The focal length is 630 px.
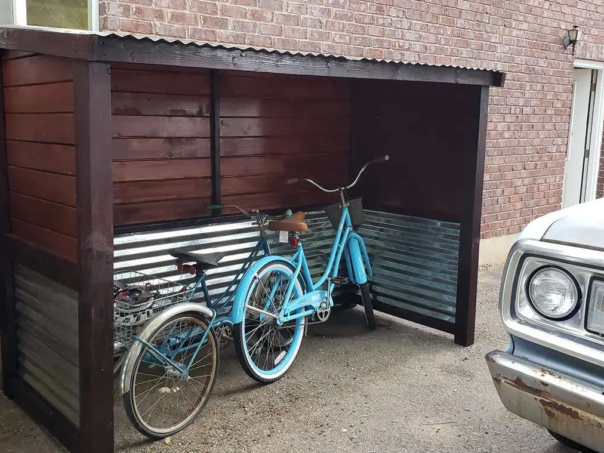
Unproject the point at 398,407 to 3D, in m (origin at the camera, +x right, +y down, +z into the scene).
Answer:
(0.56, 1.05, 3.71)

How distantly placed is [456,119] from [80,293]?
9.93 ft

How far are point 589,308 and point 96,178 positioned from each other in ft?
6.57

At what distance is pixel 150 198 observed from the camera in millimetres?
4034

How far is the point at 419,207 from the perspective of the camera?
4.97 metres

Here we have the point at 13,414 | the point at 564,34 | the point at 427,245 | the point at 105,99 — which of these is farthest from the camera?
the point at 564,34

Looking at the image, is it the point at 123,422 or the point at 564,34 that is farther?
the point at 564,34

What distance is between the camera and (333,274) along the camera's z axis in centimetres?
462

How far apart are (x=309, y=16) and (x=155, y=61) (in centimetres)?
269

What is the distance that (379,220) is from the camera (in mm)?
5242

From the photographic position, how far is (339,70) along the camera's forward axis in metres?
3.53

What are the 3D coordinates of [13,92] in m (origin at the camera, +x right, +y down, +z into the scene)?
(-1.49, -0.69, 3.19)

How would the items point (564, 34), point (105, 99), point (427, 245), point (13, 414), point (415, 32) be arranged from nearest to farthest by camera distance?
1. point (105, 99)
2. point (13, 414)
3. point (427, 245)
4. point (415, 32)
5. point (564, 34)

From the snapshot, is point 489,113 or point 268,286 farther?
point 489,113

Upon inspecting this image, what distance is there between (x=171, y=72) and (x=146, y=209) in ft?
2.95

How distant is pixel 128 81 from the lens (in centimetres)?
382

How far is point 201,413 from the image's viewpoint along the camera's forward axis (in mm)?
3521

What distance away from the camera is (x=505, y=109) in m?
6.96

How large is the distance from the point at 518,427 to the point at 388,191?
223 centimetres

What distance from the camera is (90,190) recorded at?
103 inches

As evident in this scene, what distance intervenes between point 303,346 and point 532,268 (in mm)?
2309

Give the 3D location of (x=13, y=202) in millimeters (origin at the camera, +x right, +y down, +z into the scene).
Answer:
(-1544, -128, 3314)

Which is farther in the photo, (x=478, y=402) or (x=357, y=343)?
(x=357, y=343)
